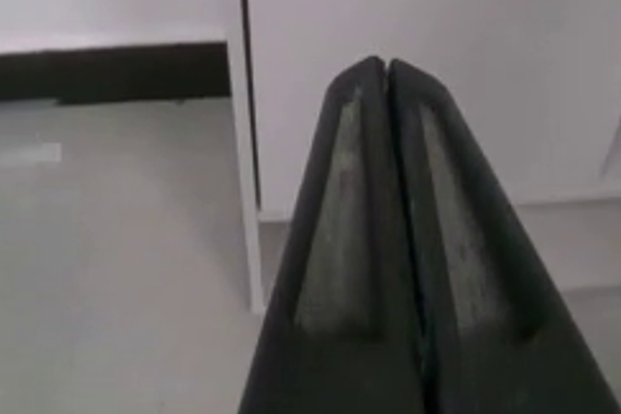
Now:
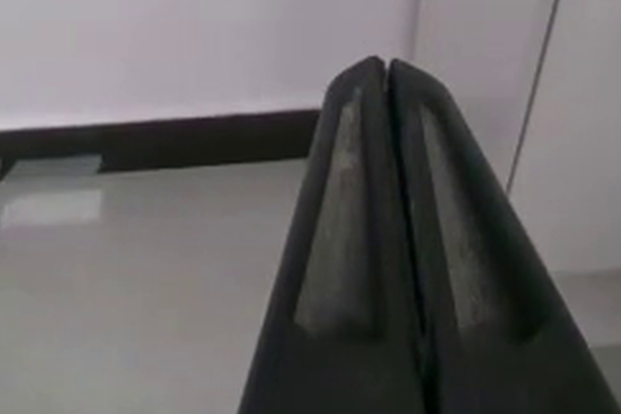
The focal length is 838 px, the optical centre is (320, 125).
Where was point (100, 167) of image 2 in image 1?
out of view
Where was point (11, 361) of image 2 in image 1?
out of view
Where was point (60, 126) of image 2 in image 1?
out of view
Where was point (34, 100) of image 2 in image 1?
out of view
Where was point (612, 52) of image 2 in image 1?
out of view
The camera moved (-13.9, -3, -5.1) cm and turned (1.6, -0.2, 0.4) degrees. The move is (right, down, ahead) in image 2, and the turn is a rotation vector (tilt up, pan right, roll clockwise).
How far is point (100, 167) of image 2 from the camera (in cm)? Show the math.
Same point in image 1: out of view, so can't triangulate
Estimated depth ~ 73.4 cm
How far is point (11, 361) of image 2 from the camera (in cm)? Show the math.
Same point in image 1: out of view, so can't triangulate
Estimated depth ~ 61.2 cm
